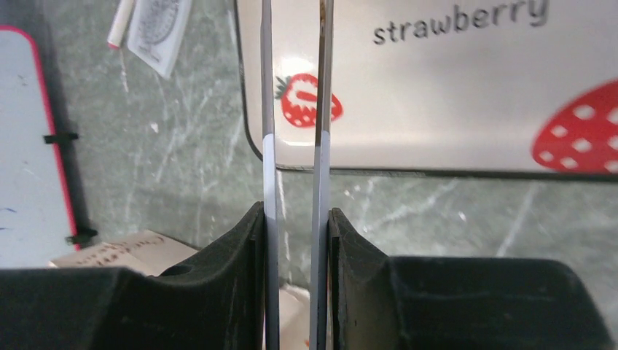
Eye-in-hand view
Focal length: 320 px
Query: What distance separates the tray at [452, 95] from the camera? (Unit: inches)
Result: 8.7 in, roughly.
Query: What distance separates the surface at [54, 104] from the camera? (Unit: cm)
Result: About 49.2 cm.
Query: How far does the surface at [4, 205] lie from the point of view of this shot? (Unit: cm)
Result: It's 44.5 cm away.
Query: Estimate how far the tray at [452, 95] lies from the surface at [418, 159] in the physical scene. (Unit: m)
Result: Roughly 0.052 m.
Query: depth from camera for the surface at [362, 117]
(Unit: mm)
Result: Depth: 255 mm.
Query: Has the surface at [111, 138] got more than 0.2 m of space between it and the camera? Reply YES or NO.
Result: YES.
